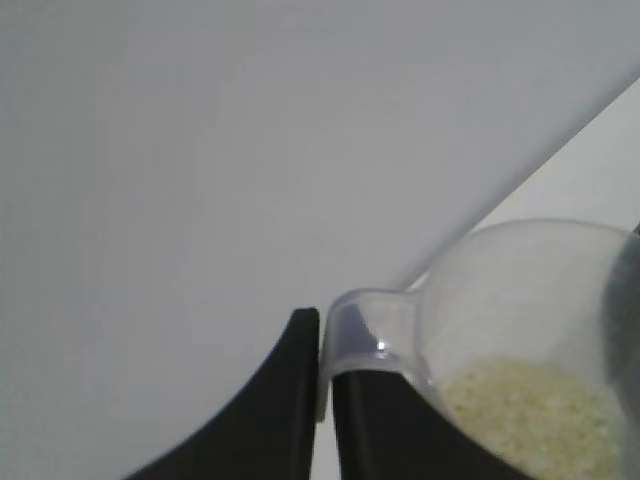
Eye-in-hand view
* **dist the surface at x=140, y=278 to the surface at x=157, y=77:** 17 cm
* **sensor-to-surface at x=140, y=278 distance:** 42 cm
* **front-most of the surface at x=354, y=389, the surface at x=263, y=83:** the surface at x=354, y=389
